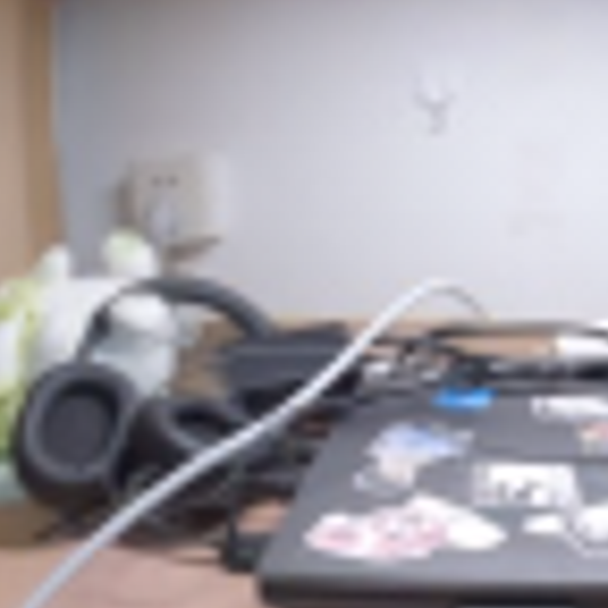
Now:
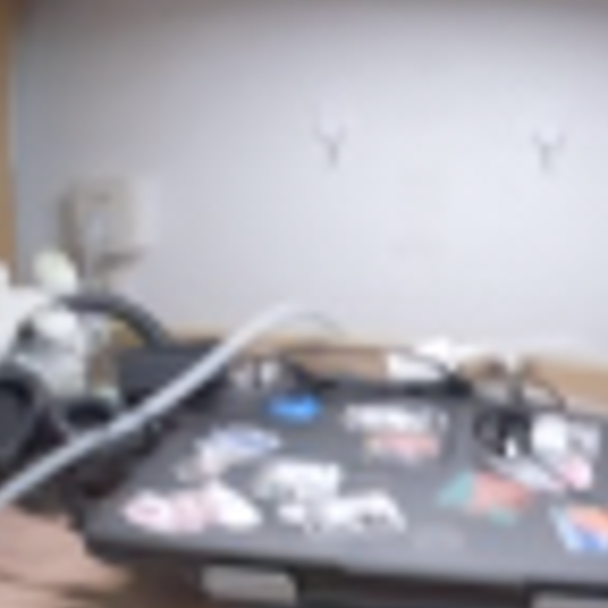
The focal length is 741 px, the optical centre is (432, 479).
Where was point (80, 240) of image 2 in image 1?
[146, 228]
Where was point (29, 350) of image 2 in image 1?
[108, 345]
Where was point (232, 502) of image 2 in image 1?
[456, 517]
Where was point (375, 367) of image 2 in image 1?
[543, 349]
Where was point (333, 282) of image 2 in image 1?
[444, 265]
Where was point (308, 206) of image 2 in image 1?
[412, 180]
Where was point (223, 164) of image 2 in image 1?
[310, 136]
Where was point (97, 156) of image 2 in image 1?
[157, 134]
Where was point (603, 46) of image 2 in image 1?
out of view
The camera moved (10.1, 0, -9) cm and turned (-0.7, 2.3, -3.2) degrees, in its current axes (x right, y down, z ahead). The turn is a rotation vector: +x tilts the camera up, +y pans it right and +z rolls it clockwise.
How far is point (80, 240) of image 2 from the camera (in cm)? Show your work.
In image 1: (146, 228)
Lens distortion: too large to triangulate
Depth ≈ 74.3 cm
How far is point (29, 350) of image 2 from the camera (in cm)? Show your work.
In image 1: (108, 345)
Lens distortion: too large to triangulate
Depth ≈ 52.9 cm
